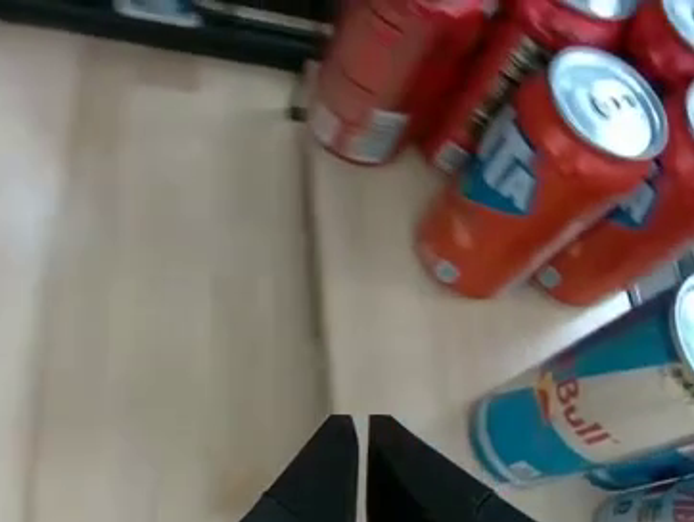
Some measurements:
Query: What's the z-distance of the red can located at (691,41) from the camera?
A: 53.3 cm
B: 100.8 cm
C: 28.2 cm
D: 14.9 cm
Result: C
Query: Could you tell me the width of the canned beverage located at (576,137)?
A: 4.2 cm
B: 2.0 cm
C: 6.1 cm
D: 2.9 cm
Result: C
Query: What's the end-to-end length of the canned beverage located at (576,137)?
A: 99.1 cm
B: 49.8 cm
C: 25.0 cm
D: 12.6 cm
Result: D
